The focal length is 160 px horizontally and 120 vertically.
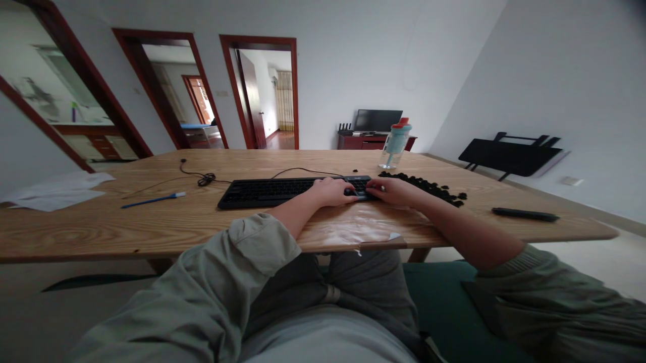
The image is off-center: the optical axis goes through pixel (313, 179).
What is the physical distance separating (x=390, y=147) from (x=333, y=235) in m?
0.498

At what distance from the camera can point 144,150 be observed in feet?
7.099

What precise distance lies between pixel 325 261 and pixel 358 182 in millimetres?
414

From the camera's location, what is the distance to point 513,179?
1845 millimetres

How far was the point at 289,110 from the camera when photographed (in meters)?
6.011

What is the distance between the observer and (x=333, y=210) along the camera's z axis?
364mm

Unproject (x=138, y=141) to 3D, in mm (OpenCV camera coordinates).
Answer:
(-2358, -671, 2098)

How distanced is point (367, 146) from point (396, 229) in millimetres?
2354

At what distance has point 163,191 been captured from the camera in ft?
1.391

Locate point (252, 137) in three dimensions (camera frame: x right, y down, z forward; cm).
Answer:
(-106.6, -98.0, 277.2)

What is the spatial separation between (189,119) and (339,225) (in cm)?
708.7

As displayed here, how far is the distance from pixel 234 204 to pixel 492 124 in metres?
2.960

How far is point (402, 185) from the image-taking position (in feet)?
1.110

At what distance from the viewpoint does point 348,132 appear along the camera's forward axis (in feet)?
8.032

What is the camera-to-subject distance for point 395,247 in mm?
278

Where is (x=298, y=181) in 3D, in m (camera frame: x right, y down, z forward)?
(-0.042, 0.008, 0.467)

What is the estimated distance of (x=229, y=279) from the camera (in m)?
0.181
